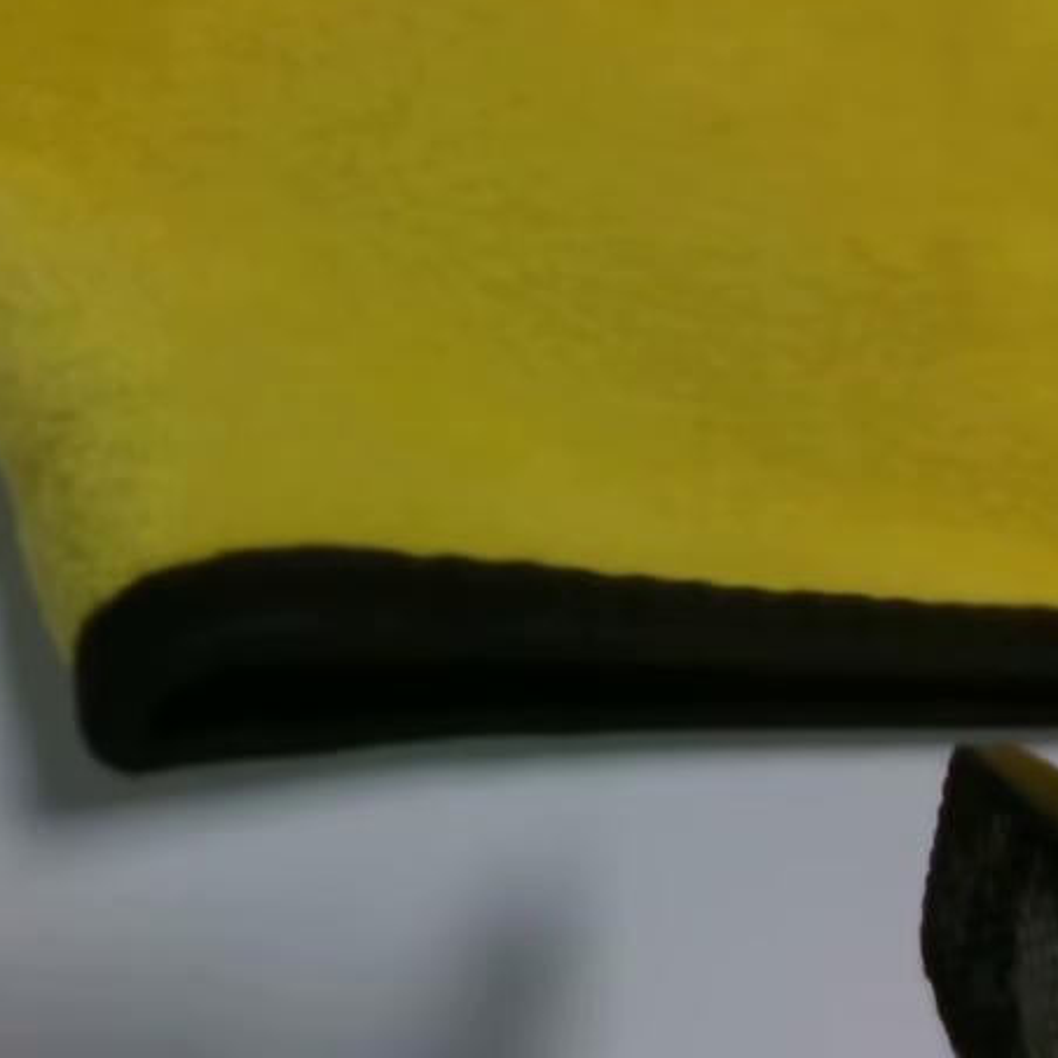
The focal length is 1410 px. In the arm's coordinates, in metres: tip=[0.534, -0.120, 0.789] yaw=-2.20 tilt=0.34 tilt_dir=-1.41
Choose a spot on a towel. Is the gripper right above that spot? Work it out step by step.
Towel: pixel (572, 649)
Spot straight below the gripper: (313, 763)
Offset right in the image ~ 0.026 m
Offset up in the image ~ 0.012 m
Image right, in the arm's axes = (cos(yaw), sin(yaw)) = (cos(-2.20), sin(-2.20)) = (-0.589, -0.808)
Image up, in the arm's axes = (-sin(yaw), cos(yaw)) = (0.808, -0.589)
Move = offset right * image right + offset up * image up = 0.026 * (-0.589, -0.808) + 0.012 * (0.808, -0.589) = (-0.006, -0.028) m
New position = tip + move = (0.534, -0.120) + (-0.006, -0.028) = (0.528, -0.148) m
Length of the move = sqrt((-0.006)**2 + (-0.028)**2) = 0.029 m
Lined up (within 0.02 m)? 0.029 >= 0.02, so no
